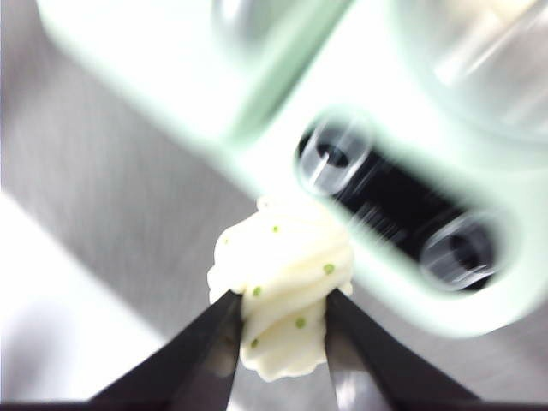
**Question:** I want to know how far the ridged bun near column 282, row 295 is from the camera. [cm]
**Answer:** 11.8

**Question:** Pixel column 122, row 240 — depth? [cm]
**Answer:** 31.2

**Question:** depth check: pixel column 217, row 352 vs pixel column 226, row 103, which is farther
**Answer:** pixel column 226, row 103

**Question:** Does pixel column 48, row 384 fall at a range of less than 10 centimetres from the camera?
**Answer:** Nope

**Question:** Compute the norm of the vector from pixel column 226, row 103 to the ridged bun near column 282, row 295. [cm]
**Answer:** 12.3

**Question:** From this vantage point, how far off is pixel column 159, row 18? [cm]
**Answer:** 20.9

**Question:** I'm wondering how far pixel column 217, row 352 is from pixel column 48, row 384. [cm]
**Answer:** 31.5

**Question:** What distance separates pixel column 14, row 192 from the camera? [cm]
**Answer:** 33.5

